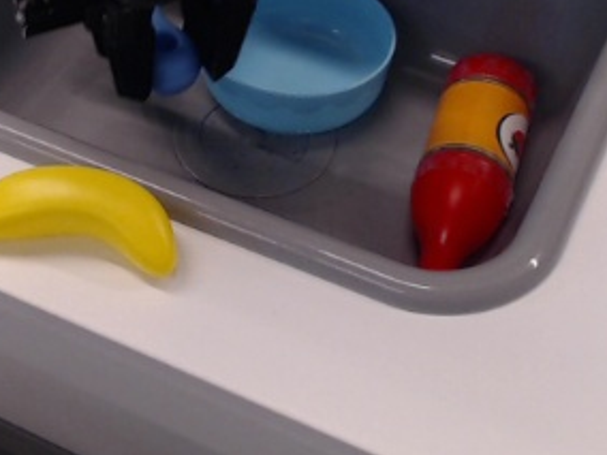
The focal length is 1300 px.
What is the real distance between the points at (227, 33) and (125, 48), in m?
0.038
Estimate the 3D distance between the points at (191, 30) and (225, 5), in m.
0.038
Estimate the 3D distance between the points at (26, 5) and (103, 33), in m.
0.026
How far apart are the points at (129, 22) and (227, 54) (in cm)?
4.8
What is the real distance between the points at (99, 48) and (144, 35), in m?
0.036
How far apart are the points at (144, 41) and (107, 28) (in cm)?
1.5
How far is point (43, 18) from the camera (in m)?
0.403
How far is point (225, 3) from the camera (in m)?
0.419
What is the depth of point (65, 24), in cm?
40.9
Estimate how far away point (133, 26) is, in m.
0.409
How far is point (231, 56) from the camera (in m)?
0.443
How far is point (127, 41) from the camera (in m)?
0.413
